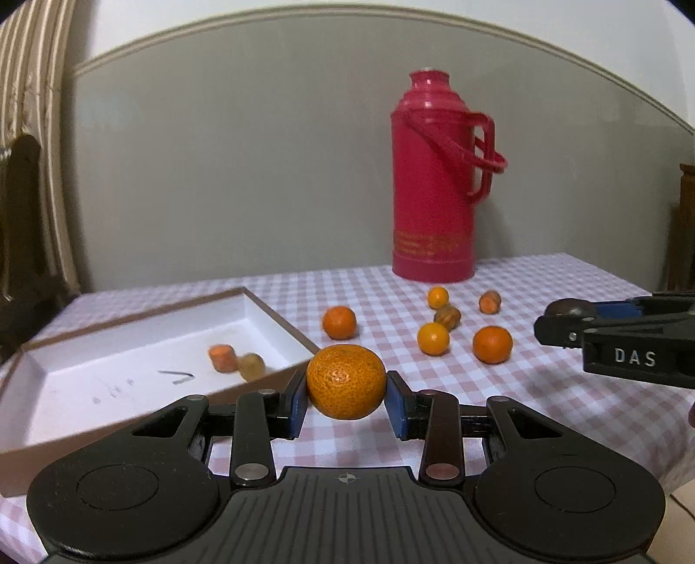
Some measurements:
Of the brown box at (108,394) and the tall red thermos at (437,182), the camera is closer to the brown box.
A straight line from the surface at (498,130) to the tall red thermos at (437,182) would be 289 mm long.
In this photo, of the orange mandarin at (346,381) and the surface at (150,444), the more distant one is the orange mandarin at (346,381).
